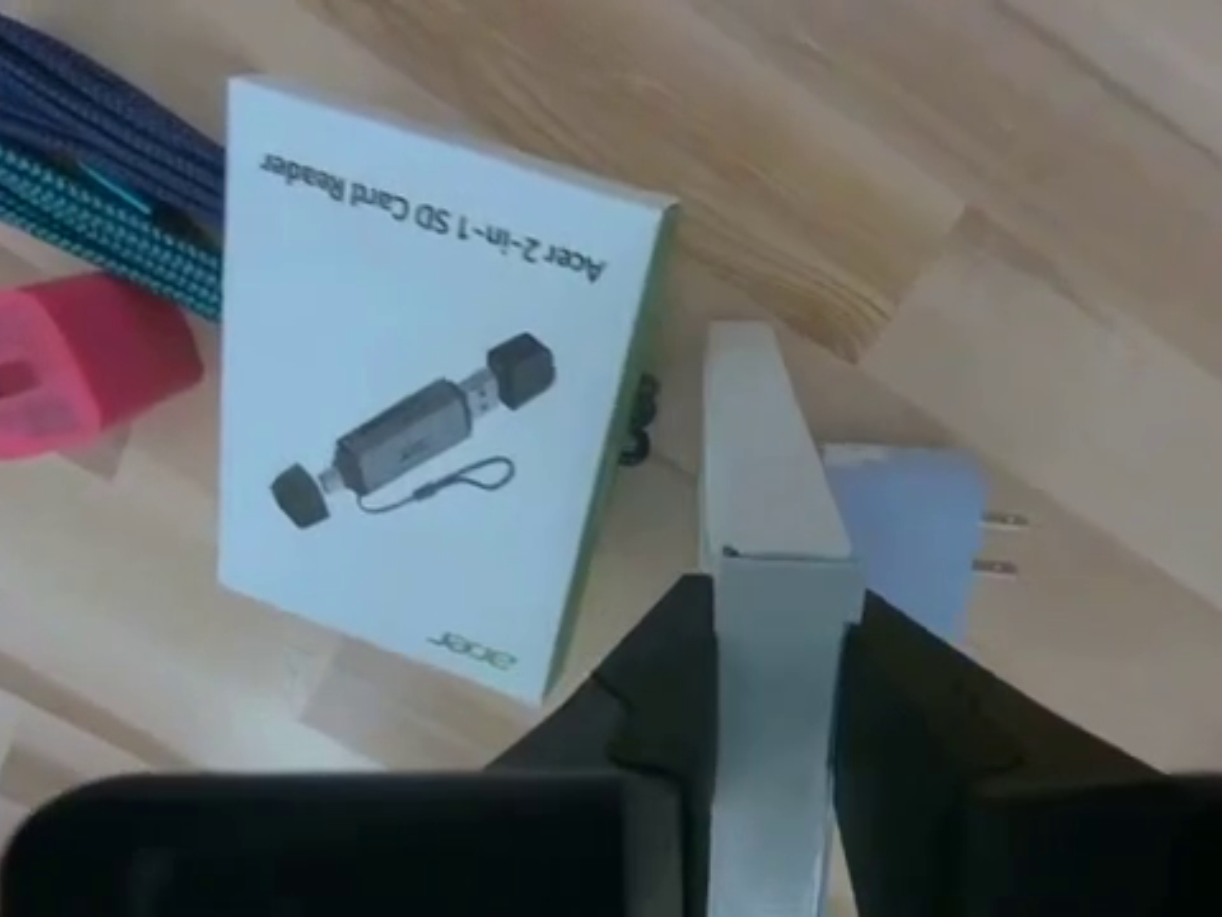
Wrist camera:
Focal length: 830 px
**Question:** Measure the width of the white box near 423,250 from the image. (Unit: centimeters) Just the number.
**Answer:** 8.4

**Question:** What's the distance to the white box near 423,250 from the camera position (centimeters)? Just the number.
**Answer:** 15.1

